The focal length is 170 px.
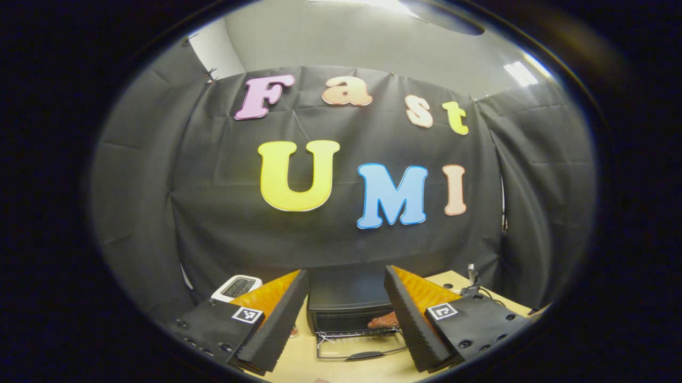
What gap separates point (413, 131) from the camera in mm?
774

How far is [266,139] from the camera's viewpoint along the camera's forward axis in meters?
0.683

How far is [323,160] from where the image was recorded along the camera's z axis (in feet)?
2.338

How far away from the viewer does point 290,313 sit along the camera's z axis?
83 millimetres

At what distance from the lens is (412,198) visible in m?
0.776

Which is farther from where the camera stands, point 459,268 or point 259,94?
point 459,268

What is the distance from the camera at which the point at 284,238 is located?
0.687 metres

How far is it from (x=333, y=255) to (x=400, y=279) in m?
0.649

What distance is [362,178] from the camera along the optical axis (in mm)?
747

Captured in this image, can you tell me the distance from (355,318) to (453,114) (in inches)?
52.39

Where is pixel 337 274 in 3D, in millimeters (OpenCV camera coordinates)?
(-15, 345, 586)

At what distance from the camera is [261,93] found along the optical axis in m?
0.675

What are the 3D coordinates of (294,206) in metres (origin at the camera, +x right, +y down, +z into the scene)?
(-0.195, 0.052, 0.691)

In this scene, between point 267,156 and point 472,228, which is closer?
point 267,156

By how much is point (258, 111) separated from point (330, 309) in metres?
0.957

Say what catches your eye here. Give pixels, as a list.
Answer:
- lowered door (359, 351)

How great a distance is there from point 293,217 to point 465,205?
0.957m
